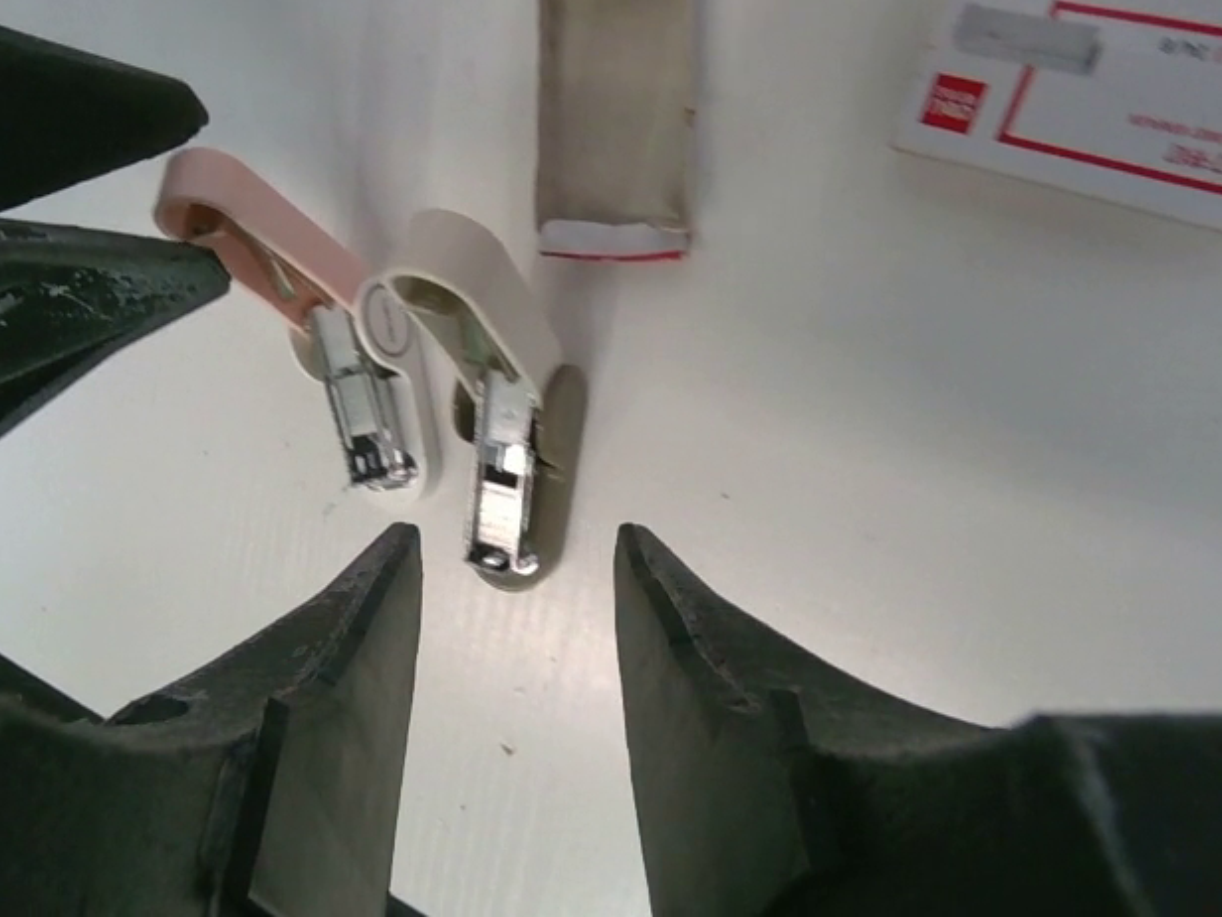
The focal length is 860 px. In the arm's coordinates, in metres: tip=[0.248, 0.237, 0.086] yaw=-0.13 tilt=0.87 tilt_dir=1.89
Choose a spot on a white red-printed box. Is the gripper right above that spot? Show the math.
White red-printed box: pixel (1117, 88)
Where the gripper would land: (662, 470)
Error right in the image ~ 0.092 m
Error up in the image ~ 0.082 m
Image right, in the arm's axes = (cos(yaw), sin(yaw)) = (cos(-0.13), sin(-0.13)) = (0.992, -0.130)
Image up, in the arm's axes = (-sin(yaw), cos(yaw)) = (0.130, 0.992)
Move = error right * image right + error up * image up = 0.092 * (0.992, -0.130) + 0.082 * (0.130, 0.992) = (0.102, 0.069) m
Goal = tip + move = (0.248, 0.237) + (0.102, 0.069) = (0.350, 0.306) m
Length of the move = sqrt(0.102**2 + 0.069**2) = 0.123 m
Lined up (within 0.02 m)? 0.123 >= 0.02, so no
